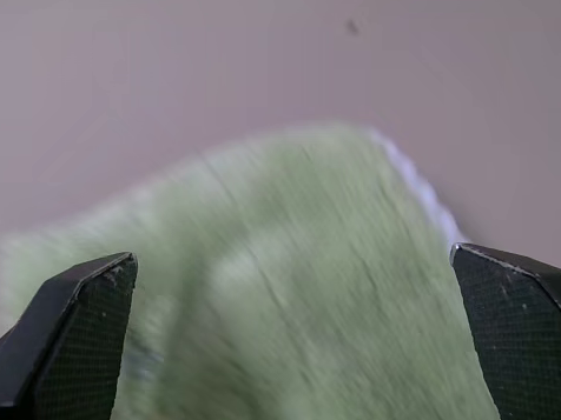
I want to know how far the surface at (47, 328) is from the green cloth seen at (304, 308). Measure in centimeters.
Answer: Around 6.3 cm
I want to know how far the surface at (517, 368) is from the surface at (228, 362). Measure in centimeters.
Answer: Around 5.7 cm
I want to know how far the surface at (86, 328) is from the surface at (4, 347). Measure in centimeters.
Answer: Around 1.3 cm
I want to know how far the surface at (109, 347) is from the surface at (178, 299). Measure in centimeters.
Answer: Around 3.2 cm
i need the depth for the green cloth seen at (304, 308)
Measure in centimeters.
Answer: Around 11.3 cm
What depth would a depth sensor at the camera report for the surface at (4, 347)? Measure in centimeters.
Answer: Around 6.0 cm
